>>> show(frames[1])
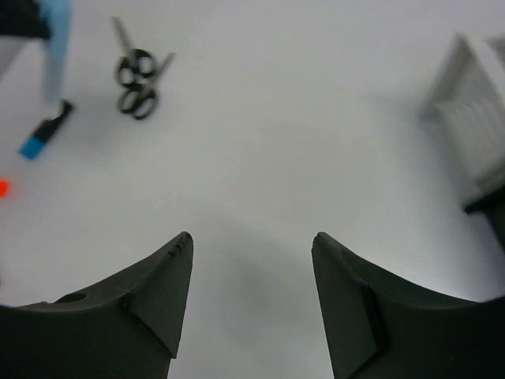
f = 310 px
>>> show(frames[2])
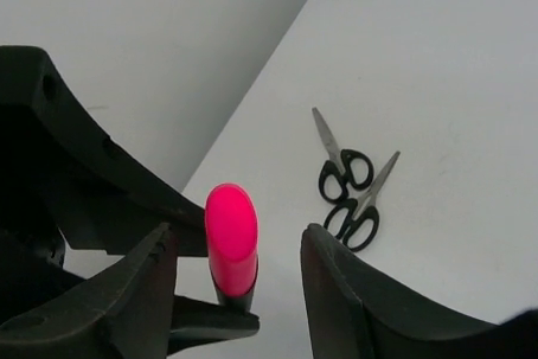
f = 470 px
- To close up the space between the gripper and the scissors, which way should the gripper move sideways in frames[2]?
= right
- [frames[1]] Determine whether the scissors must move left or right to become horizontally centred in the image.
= right
